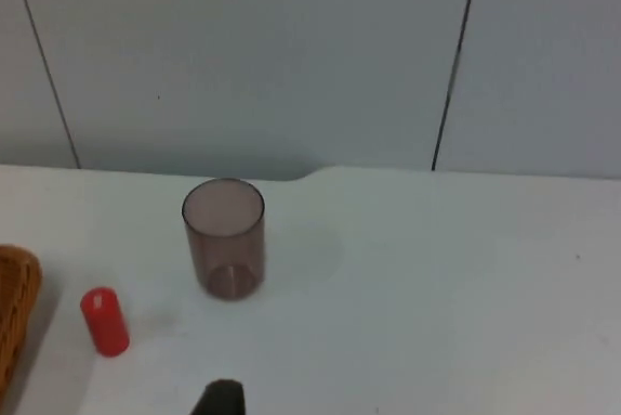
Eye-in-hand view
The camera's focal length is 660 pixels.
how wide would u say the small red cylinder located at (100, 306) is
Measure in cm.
2.8 centimetres
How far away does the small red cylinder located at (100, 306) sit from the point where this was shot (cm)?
52.9 centimetres
